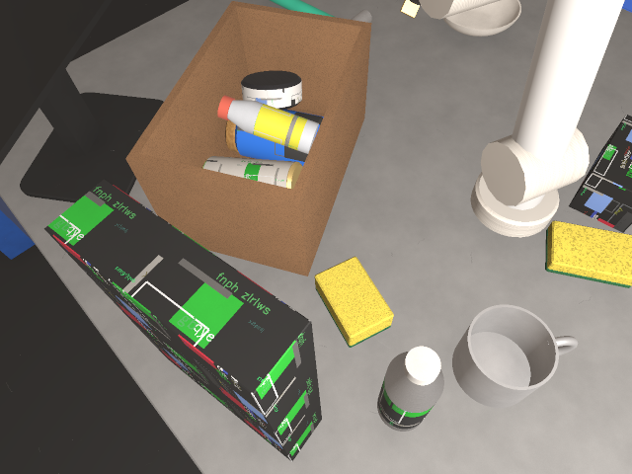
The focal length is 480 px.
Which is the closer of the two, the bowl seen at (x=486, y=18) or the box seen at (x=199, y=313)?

box

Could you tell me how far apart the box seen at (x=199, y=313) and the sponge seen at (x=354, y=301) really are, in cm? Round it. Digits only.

30

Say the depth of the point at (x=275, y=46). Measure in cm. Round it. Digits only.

70

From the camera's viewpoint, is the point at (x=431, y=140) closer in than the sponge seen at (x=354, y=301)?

no

